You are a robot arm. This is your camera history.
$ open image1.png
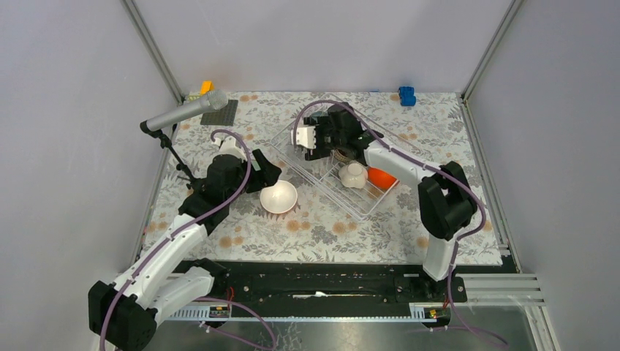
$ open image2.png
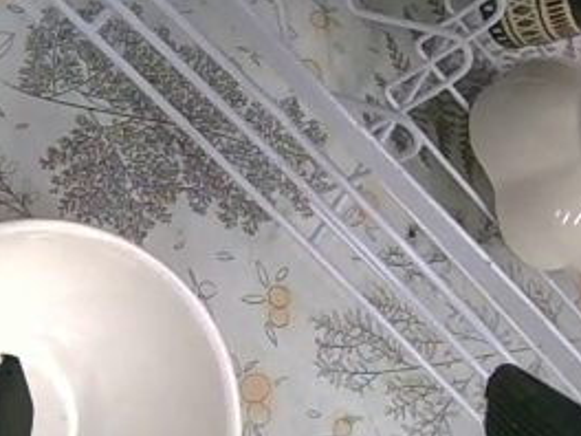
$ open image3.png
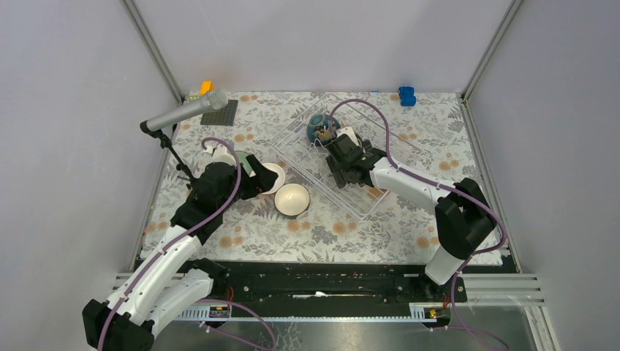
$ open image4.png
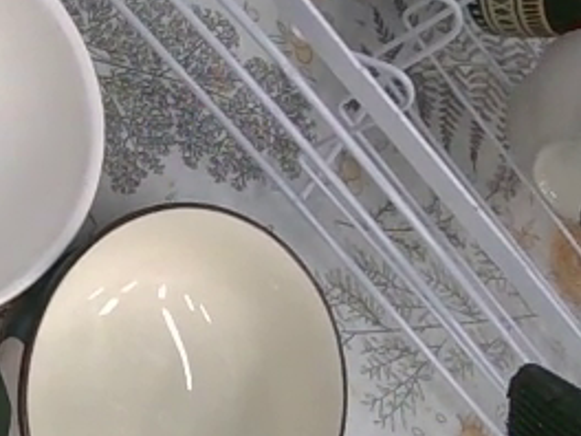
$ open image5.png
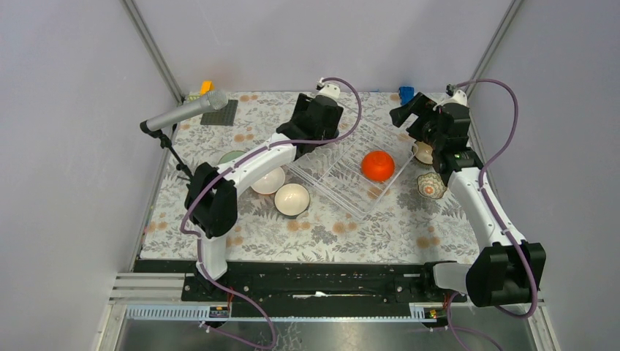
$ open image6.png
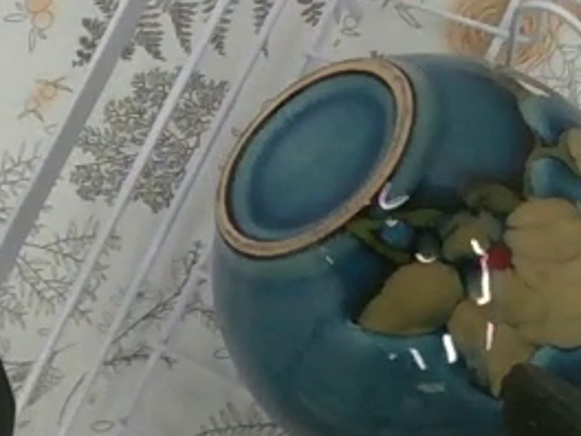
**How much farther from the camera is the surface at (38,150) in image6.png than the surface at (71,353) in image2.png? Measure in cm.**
8.1

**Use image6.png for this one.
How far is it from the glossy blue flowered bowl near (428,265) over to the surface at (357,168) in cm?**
2.9

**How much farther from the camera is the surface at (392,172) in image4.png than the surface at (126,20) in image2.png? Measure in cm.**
7.9

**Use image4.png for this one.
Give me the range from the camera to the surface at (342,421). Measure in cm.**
30.5

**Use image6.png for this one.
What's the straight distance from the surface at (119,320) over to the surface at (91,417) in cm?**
4.0

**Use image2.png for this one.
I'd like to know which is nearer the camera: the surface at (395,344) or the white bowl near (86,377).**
white bowl near (86,377)

